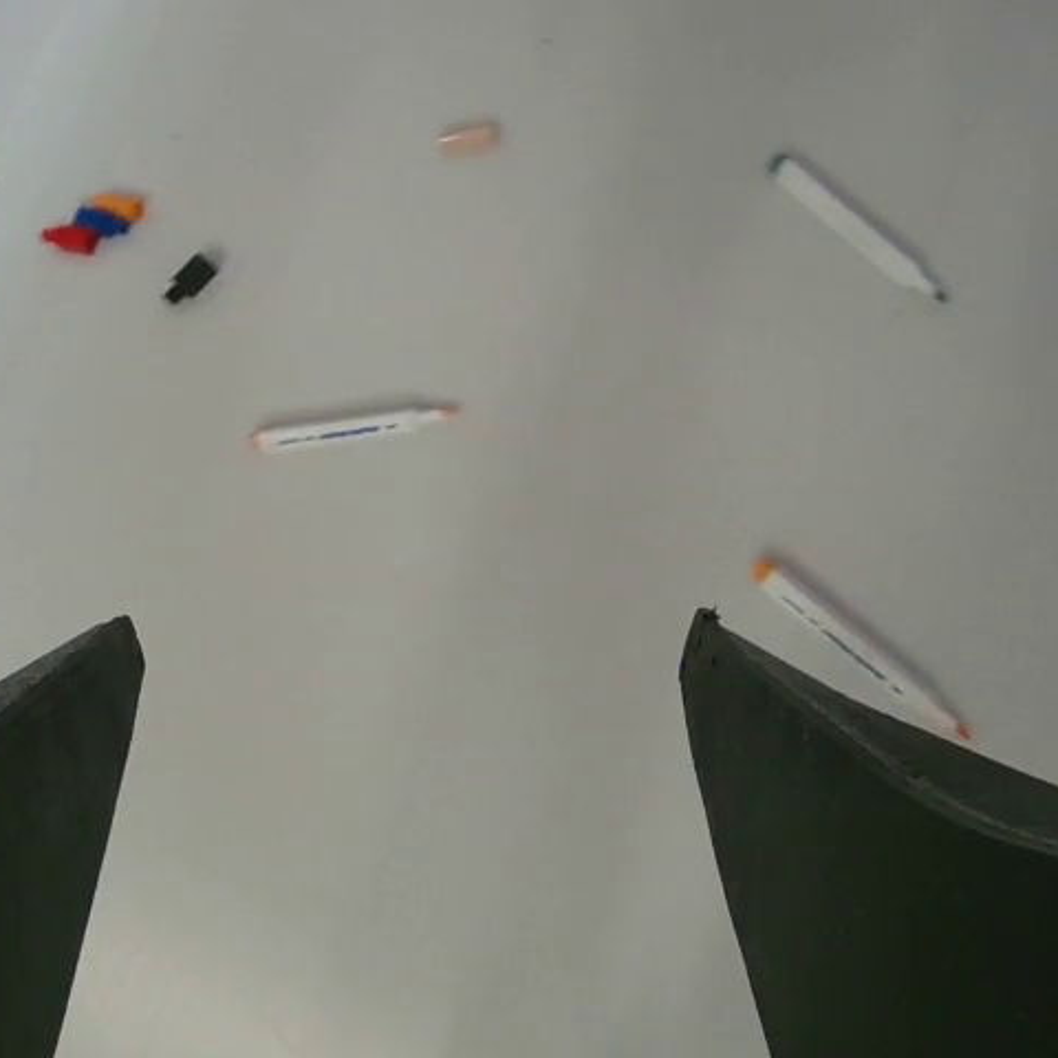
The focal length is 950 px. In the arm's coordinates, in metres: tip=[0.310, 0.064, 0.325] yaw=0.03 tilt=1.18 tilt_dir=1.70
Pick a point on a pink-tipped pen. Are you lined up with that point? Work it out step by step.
Pink-tipped pen: pixel (353, 428)
Going straight down, the gripper lands at: (569, 741)
Error right in the picture ≈ -0.105 m
Error up in the picture ≈ 0.163 m
Picture right, in the arm's axes = (cos(yaw), sin(yaw)) = (cos(0.03), sin(0.03)) = (1.000, 0.030)
Picture up, in the arm's axes = (-sin(yaw), cos(yaw)) = (-0.030, 1.000)
Move = error right × picture right + error up × picture up = -0.105 × (1.000, 0.030) + 0.163 × (-0.030, 1.000) = (-0.110, 0.160) m
New position = tip + move = (0.310, 0.064) + (-0.110, 0.160) = (0.200, 0.224) m
Length of the move = √((-0.110)² + 0.160²) = 0.194 m
Lined up (within 0.02 m)? 0.194 ≥ 0.02, so no
